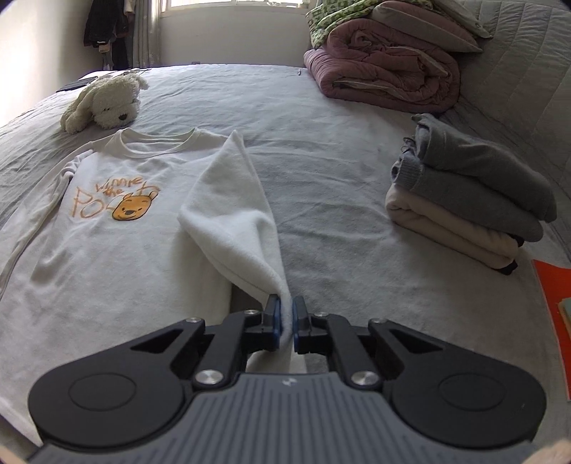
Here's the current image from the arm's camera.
| depth reading for point (403, 381) | 5.2 cm |
| Euclidean distance point (192, 252) to point (205, 367) | 18.4 cm |
| direct distance point (395, 213)–point (188, 137) | 36.0 cm |
| depth of point (395, 213) | 30.1 cm |
| est. distance point (403, 381) to point (347, 149) | 43.6 cm |
| camera-to-point (340, 11) distance | 65.5 cm |
| less depth (point (192, 252) vs point (188, 137)) | Point (192, 252) |
